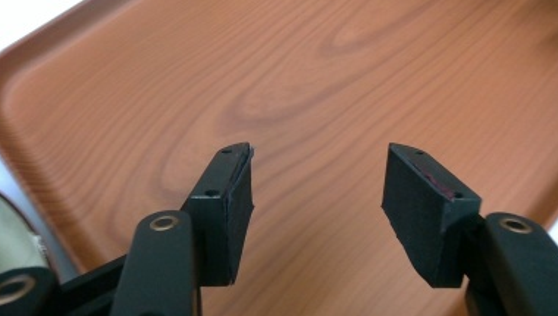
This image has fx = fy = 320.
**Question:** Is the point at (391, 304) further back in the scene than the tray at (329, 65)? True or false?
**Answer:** False.

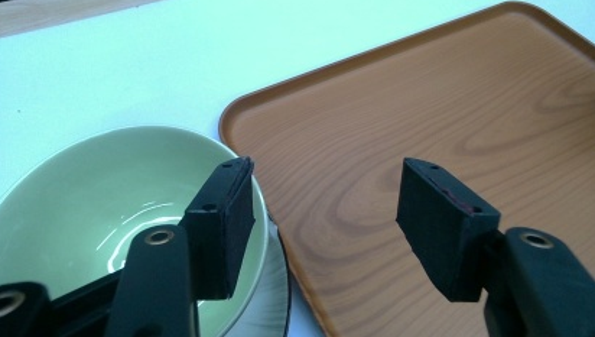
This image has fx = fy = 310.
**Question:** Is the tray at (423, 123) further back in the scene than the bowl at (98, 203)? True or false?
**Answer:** True.

